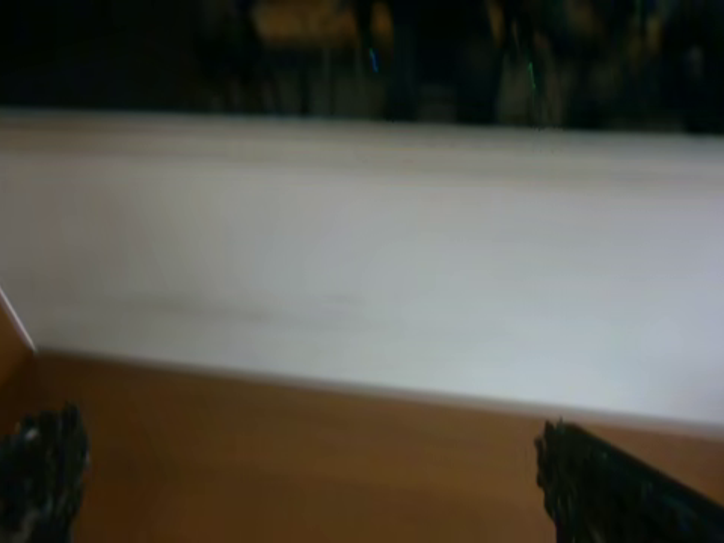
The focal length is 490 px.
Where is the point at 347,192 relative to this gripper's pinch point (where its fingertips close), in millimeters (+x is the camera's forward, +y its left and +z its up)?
(448, 8, 121)

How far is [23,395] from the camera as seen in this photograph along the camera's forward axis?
69.6 cm

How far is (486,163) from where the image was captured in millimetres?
518

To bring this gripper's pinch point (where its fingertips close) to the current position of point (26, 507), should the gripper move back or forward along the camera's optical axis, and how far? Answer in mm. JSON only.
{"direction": "back", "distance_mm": 21}

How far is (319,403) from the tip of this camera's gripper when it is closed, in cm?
64.8

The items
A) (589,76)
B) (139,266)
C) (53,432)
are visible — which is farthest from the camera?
(139,266)

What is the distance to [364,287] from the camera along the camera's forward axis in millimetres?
622

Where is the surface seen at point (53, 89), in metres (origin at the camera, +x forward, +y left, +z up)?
(0.562, 0.375, 0.221)

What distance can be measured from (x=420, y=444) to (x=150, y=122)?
534mm

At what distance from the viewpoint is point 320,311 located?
2.152 ft

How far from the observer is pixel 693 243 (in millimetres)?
544

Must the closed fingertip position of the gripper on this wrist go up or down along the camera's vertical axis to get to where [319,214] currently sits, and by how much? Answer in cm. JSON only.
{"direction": "up", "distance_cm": 9.9}

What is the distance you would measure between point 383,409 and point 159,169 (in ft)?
1.466

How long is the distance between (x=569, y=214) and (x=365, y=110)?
0.244 m

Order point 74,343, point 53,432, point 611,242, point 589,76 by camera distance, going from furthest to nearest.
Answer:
1. point 74,343
2. point 611,242
3. point 589,76
4. point 53,432

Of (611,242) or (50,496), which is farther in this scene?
(611,242)

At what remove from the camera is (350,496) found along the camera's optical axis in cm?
61.1

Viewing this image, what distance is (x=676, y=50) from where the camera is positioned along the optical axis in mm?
482

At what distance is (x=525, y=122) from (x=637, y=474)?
1.656 ft

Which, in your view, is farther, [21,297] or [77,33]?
[21,297]

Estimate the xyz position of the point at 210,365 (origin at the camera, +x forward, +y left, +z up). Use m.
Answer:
(0.750, 0.238, -0.148)

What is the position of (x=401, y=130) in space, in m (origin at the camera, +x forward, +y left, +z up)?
(0.523, -0.041, 0.149)

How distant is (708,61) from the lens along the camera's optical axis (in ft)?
1.587

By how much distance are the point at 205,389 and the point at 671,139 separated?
0.664 m

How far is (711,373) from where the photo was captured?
0.658 m

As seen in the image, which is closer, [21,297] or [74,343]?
[21,297]

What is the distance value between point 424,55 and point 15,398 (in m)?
0.739
